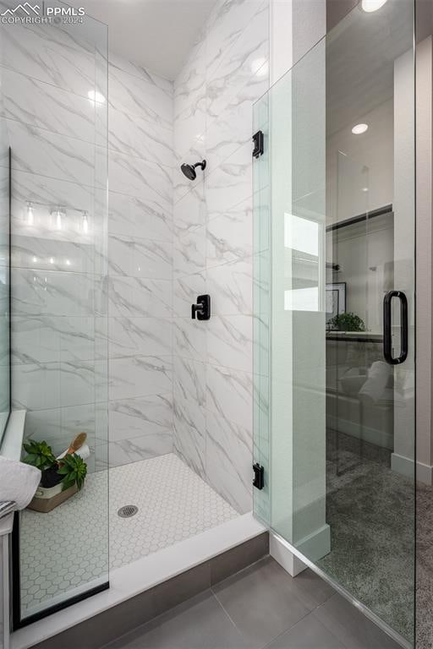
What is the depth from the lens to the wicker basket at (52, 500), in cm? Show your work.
Edge pixels: (35, 512), (75, 486)
Real size across the line of sight ~ 18.4 cm
Apparent size = sqrt((75 - 35)**2 + (512 - 486)**2) = 48 px
Focal length ~ 310 px
Distance = focal length * real size / apparent size = 310 * 18.4 / 48 = 118.8 cm
